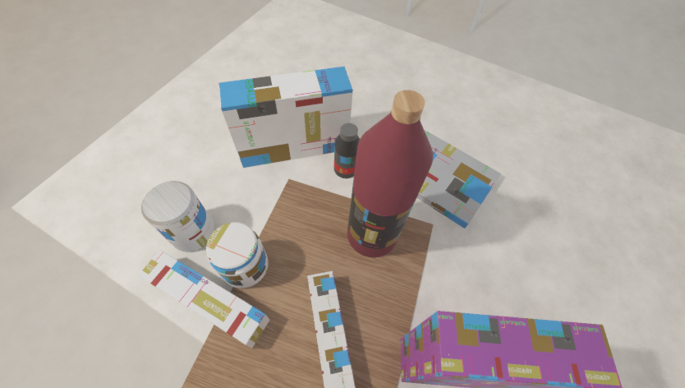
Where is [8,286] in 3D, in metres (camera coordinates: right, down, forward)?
(-1.097, 0.303, 1.102)

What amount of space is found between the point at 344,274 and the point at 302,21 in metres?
0.70

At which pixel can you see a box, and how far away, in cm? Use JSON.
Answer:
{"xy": [287, 114], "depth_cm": 55.8}

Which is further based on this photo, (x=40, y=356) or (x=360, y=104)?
(x=40, y=356)

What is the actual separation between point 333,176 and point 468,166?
0.26 meters

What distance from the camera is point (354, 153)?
58.3 cm

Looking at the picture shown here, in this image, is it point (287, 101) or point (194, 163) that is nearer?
point (287, 101)

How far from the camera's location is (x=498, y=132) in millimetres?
723

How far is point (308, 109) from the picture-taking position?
0.56 meters

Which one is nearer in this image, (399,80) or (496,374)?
(496,374)

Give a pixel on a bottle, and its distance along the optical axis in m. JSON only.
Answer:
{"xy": [388, 176], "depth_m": 0.362}

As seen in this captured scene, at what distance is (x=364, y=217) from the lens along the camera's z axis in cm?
45.7

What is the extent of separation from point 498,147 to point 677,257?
0.35m

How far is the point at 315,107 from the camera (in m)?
0.56

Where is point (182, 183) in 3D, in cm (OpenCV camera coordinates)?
(-23.9, -1.6, 50.1)

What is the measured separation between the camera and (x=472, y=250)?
0.58 meters

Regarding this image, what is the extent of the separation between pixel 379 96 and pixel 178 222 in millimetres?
503

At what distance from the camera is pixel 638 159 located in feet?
2.29

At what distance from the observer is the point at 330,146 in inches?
25.94
